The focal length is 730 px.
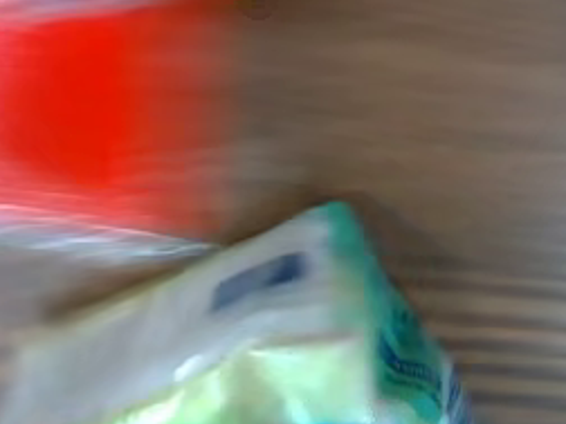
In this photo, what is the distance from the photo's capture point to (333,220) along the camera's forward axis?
0.304ft

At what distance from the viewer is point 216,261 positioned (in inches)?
3.90

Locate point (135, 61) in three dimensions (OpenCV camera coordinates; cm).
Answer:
(-1.6, -1.7, 8.3)

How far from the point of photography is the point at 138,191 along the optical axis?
0.305 ft

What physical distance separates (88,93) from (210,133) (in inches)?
0.59

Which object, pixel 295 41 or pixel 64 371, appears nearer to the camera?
pixel 295 41

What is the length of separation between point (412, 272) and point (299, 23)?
0.038m

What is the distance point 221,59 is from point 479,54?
30 millimetres

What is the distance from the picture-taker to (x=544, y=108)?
0.283 ft

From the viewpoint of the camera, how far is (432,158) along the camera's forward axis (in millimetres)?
91

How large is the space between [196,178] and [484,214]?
3.8cm

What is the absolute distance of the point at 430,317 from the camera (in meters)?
0.104

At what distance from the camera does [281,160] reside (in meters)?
0.092

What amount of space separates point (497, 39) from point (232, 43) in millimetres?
30

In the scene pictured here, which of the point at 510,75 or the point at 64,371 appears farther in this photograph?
the point at 64,371

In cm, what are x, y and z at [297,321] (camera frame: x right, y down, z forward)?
(0.2, 1.3, 8.9)

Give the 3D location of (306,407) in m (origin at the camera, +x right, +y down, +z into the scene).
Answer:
(0.003, 0.024, 0.088)

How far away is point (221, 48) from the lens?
8.5cm

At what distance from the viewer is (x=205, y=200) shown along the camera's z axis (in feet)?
0.316

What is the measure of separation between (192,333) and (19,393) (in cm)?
3.1
